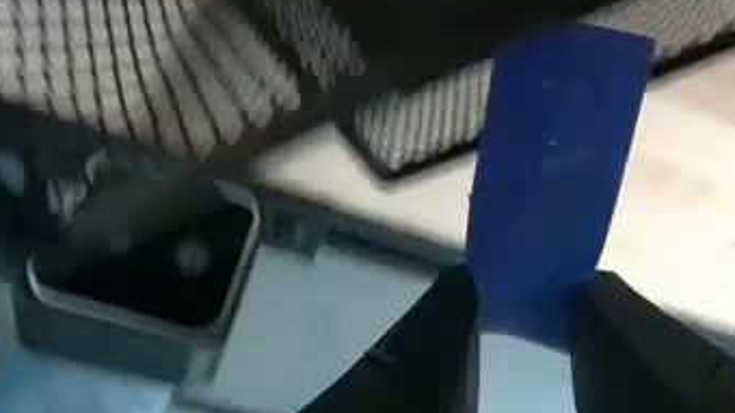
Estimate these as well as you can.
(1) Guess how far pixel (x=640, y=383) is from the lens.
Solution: about 0.073 metres
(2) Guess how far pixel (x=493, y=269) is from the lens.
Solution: about 0.098 metres
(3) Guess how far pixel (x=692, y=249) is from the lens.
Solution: about 0.198 metres
